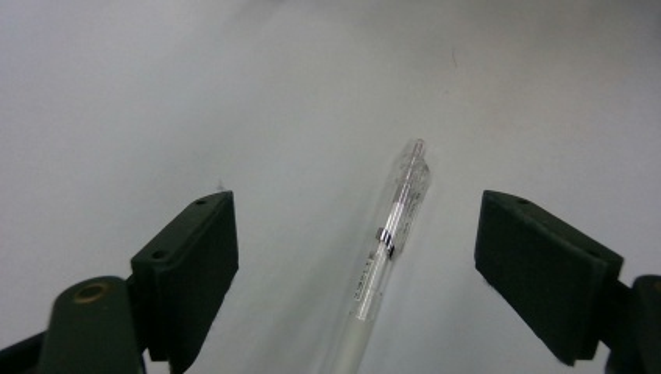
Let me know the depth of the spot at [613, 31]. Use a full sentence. From where the picture was taken, the spot at [613, 31] is about 21.2 centimeters away.
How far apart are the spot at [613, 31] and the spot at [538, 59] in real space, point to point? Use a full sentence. The actual distance between the spot at [613, 31] and the spot at [538, 59] is close to 5.5 centimeters.
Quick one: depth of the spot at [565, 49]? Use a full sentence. Seen from the camera, the spot at [565, 49] lies at a depth of 20.8 centimeters.
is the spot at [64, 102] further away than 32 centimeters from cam no
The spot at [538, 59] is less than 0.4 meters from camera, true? yes
